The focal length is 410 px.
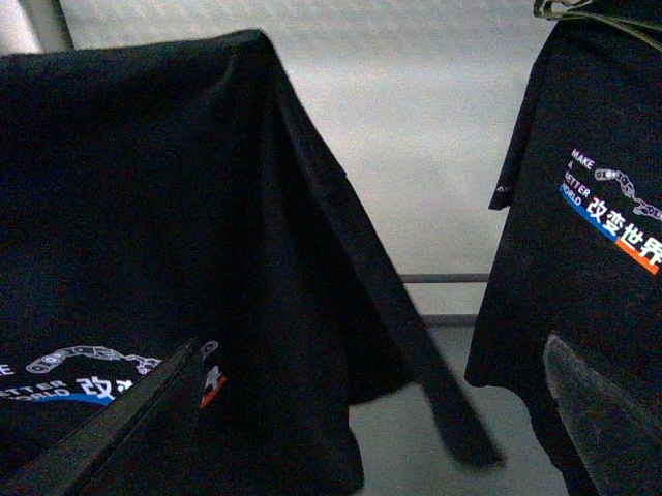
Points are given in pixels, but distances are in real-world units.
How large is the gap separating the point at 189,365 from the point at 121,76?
4.98 inches

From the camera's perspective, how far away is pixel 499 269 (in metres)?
0.808

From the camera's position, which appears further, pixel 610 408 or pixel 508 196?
pixel 508 196

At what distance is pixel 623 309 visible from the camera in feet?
1.815

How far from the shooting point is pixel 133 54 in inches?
6.36

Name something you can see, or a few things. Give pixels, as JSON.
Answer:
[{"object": "low crossbar", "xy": [446, 278]}, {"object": "held shirt", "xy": [155, 226]}]

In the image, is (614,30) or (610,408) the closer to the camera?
(610,408)

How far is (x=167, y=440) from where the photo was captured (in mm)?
84

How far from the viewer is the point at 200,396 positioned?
0.107 meters

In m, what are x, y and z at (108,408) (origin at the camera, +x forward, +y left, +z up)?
(0.076, 0.041, -0.029)

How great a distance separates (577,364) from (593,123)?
59.4cm

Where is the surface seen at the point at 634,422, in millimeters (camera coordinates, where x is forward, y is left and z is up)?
(73, -55, -30)

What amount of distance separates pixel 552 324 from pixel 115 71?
74.6 cm

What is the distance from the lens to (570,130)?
60.2cm

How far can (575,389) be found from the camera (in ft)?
0.284

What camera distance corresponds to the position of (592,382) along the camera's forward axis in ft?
0.272

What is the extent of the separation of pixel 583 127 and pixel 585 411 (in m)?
0.614

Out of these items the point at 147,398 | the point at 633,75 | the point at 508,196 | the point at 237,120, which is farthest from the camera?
the point at 508,196
